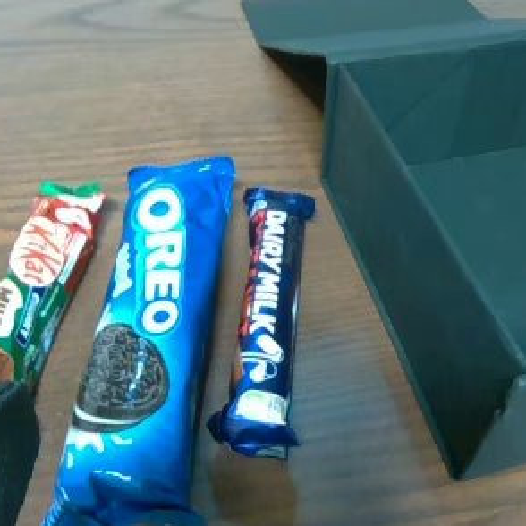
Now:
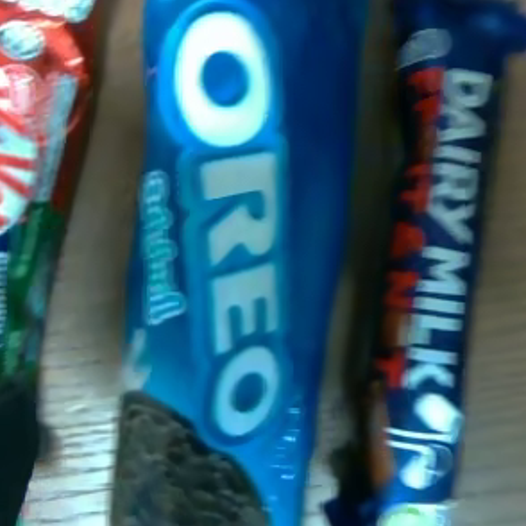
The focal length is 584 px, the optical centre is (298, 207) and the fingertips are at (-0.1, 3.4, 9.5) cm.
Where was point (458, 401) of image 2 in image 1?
[280, 341]
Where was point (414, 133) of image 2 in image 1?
[255, 236]
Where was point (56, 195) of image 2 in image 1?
[68, 283]
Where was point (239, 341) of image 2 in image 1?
[158, 297]
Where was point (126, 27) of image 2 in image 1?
[113, 225]
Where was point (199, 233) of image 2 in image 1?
[143, 257]
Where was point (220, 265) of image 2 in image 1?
[151, 269]
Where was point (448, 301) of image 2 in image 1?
[270, 294]
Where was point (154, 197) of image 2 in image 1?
[123, 250]
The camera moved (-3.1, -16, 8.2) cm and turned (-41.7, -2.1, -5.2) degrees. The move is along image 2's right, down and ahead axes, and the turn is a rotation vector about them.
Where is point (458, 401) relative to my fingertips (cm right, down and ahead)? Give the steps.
Match in image 1: (280, 341)
Lens distortion: small
Corrected for the turn = (280, 341) rotated by (41.7, 2.1, 5.2) degrees = (310, -115)
Parallax in y = -115 − 401 = -516 px
Pixels from centre = -115 − 207 = -322 px
Depth = (focal length × move down − pixels from centre × move ahead) / parallax = (584 × (-16) − (-322) × 8.2) / (-516) = (-9344 − (-2640.4)) / (-516) = -6703.6 / (-516) = 13.0 cm
Right of the camera = (x − centre x) × depth / focal length = (458 − 298) × 13.0 / 584 = 3.6 cm
Down from the camera = (y − centre y) × depth / focal length = (401 − 207) × 13.0 / 584 = 4.3 cm
Offset = (right, down, depth) − fingertips = (3.6, 4.3, 13.0) − (-0.1, 3.4, 9.5) = (3.7, 0.9, 3.5) cm
If I closed now, would that point be between the fingertips? no
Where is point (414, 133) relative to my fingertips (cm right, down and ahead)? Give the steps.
Match in image 1: (255, 236)
Lens distortion: small
Corrected for the turn = (255, 236) rotated by (41.7, 2.1, 5.2) degrees = (289, -267)
Parallax in y = -267 − 133 = -400 px
Pixels from centre = -267 − 207 = -474 px
Depth = (focal length × move down − pixels from centre × move ahead) / parallax = (584 × (-16) − (-474) × 8.2) / (-400) = (-9344 − (-3886.8)) / (-400) = -5457.2 / (-400) = 13.6 cm
Right of the camera = (x − centre x) × depth / focal length = (414 − 298) × 13.6 / 584 = 2.7 cm
Down from the camera = (y − centre y) × depth / focal length = (133 − 207) × 13.6 / 584 = -1.7 cm
Offset = (right, down, depth) − fingertips = (2.7, -1.7, 13.6) − (-0.1, 3.4, 9.5) = (2.8, -5.1, 4.1) cm
If I closed now, would that point be between the fingertips? no
